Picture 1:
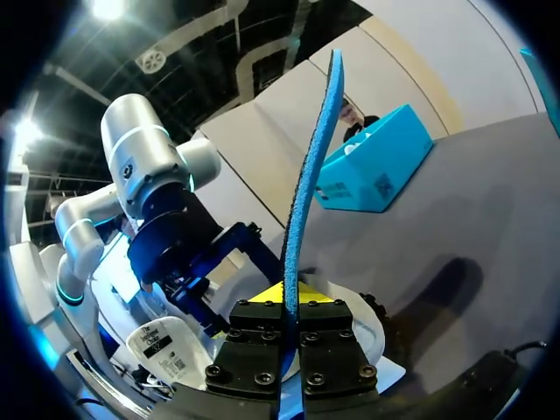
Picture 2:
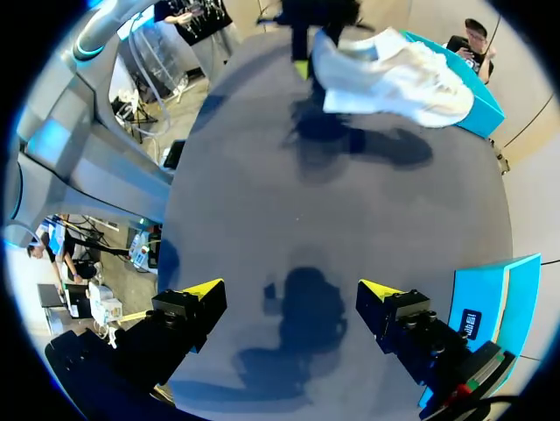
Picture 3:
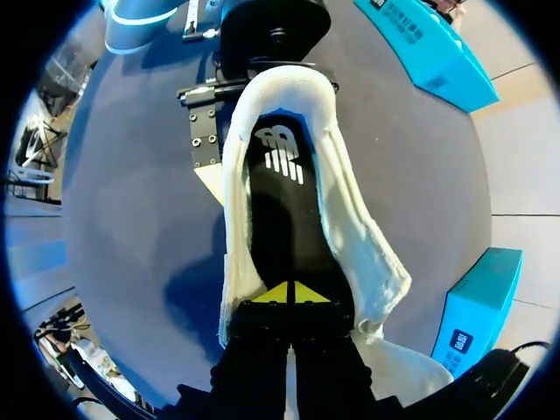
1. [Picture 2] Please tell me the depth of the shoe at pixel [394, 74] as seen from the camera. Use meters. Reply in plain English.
The shoe at pixel [394, 74] has a depth from the camera of 0.15 metres.
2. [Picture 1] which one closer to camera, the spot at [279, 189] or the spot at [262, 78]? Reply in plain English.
Between the spot at [279, 189] and the spot at [262, 78], the one closer to the camera is the spot at [279, 189].
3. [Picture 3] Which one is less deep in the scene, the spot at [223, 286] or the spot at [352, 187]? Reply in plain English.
Between the spot at [223, 286] and the spot at [352, 187], the lens is nearest to the spot at [352, 187].
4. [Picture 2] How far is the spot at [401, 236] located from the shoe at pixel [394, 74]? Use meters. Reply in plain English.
distance from the spot at [401, 236] to the shoe at pixel [394, 74] is roughly 0.27 metres
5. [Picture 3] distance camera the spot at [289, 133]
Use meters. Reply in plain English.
The scene depth at the spot at [289, 133] is 0.13 metres.
